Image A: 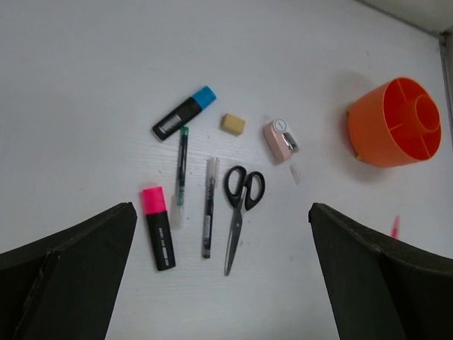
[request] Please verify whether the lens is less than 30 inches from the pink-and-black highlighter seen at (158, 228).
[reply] Yep
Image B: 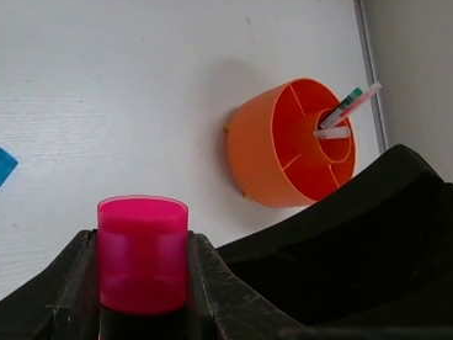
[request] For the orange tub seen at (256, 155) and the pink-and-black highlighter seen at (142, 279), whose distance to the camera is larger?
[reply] The orange tub
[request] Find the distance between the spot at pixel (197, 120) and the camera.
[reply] 23.2 inches
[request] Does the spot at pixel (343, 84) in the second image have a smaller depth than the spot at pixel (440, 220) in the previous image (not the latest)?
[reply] Nope
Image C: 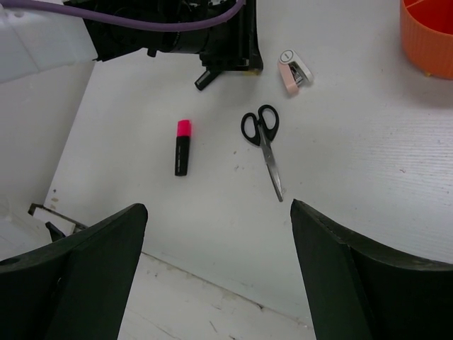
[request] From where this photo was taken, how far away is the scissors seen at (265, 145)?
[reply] 17.1 inches
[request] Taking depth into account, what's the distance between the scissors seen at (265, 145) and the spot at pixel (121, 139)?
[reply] 13.8 inches
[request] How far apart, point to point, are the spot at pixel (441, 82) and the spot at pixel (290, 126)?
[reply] 7.6 inches
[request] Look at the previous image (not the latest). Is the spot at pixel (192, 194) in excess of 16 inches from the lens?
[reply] Yep
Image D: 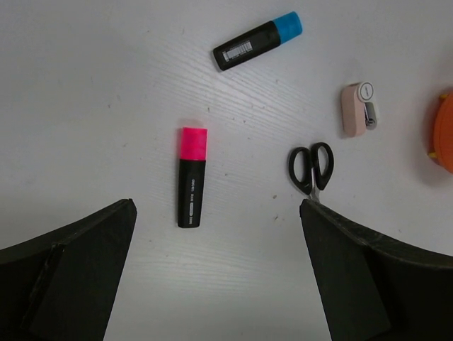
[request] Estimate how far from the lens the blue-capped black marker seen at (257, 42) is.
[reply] 11.3 inches
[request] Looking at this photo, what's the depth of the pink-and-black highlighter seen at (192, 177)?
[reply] 11.0 inches
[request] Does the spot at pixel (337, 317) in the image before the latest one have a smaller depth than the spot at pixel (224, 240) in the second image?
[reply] Yep
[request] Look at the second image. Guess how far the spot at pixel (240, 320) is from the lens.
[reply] 3.1 inches
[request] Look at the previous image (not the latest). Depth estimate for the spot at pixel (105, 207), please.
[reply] 23.3 inches
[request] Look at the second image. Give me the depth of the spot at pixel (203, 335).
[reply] 3.0 inches
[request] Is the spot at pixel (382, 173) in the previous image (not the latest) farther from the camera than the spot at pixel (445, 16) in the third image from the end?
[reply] Nope
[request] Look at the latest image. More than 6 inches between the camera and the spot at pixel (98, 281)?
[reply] Nope
